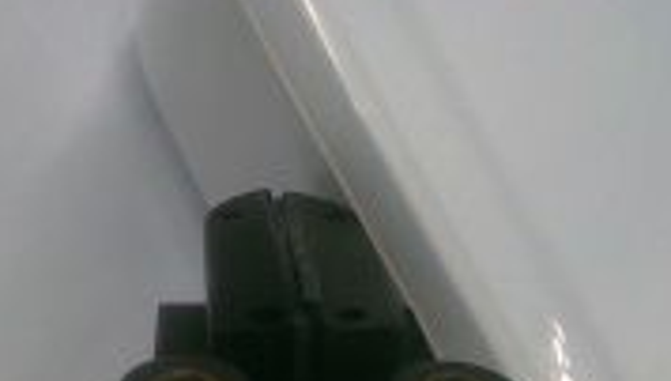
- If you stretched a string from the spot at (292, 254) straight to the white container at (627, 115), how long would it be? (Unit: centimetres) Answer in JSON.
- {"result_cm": 11.4}
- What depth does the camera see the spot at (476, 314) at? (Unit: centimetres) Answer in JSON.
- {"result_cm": 15.5}
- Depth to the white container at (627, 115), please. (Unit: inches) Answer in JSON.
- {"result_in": 7.4}
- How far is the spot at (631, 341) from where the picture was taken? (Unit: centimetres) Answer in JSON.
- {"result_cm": 17.6}
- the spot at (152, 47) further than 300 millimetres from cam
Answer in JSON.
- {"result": false}
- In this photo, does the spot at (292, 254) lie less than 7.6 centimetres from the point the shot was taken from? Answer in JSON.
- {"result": false}
